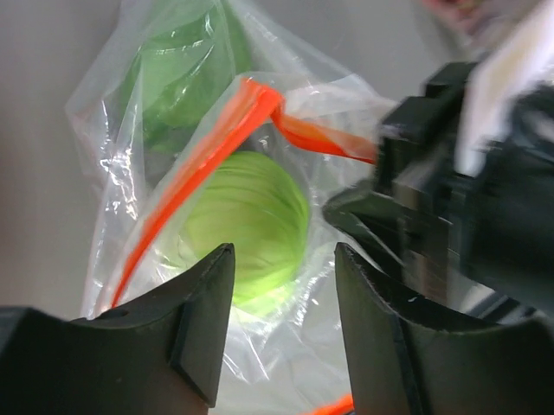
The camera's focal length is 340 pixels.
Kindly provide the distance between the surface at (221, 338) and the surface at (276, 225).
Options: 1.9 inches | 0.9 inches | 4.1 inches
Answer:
4.1 inches
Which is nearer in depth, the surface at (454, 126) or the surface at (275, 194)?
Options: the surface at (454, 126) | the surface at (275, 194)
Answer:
the surface at (454, 126)
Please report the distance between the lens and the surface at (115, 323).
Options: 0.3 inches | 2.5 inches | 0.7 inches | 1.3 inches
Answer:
2.5 inches
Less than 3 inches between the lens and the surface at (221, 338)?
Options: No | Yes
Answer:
No
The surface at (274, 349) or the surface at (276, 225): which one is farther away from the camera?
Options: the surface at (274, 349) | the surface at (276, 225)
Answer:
the surface at (274, 349)
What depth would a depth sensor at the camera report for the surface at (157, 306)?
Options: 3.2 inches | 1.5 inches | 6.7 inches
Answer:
3.2 inches
